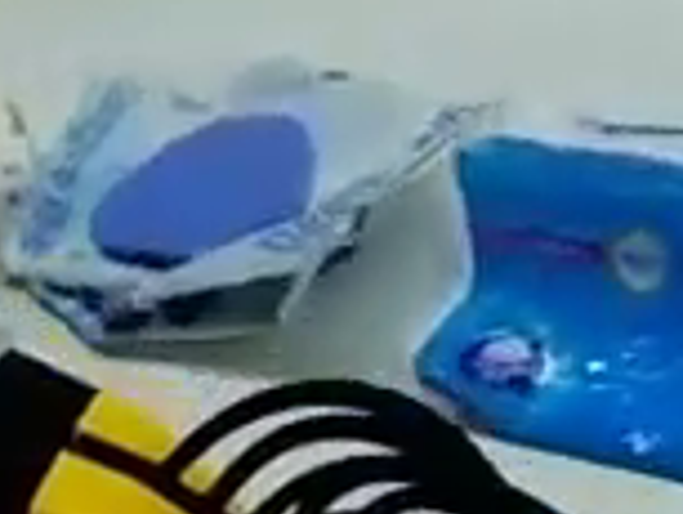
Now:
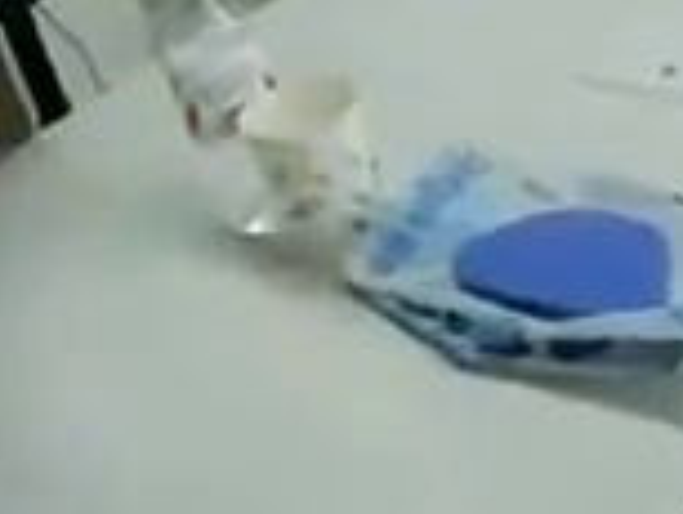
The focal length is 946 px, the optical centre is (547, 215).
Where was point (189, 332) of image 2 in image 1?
out of view
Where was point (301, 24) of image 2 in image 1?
out of view
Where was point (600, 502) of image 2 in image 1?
out of view
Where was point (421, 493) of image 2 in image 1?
out of view
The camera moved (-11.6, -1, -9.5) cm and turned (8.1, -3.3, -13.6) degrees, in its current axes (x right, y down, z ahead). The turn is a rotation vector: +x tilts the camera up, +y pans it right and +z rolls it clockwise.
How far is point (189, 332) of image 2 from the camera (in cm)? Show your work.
In image 1: out of view, so can't triangulate
Estimated depth ≈ 46.0 cm
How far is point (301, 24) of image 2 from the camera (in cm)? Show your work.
In image 1: out of view, so can't triangulate
Estimated depth ≈ 85.2 cm
